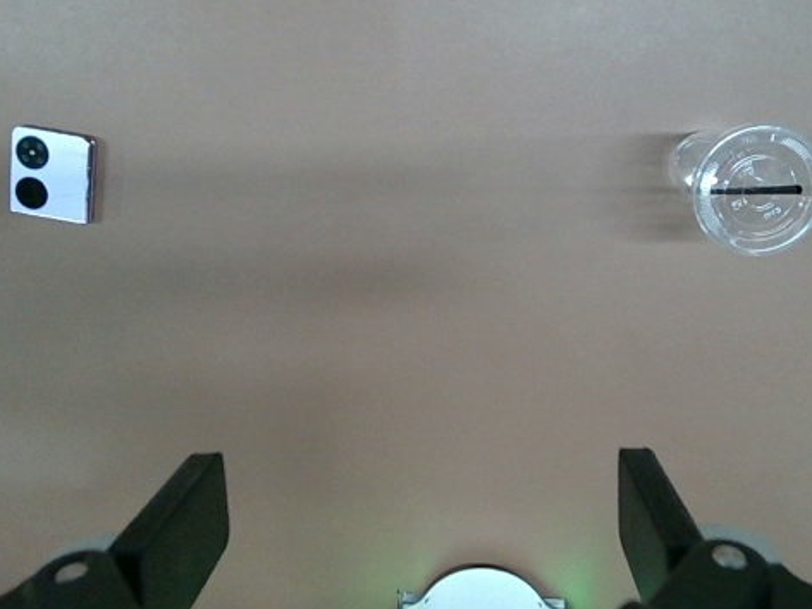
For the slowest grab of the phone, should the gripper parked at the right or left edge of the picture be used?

right

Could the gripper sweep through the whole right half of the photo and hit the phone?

no

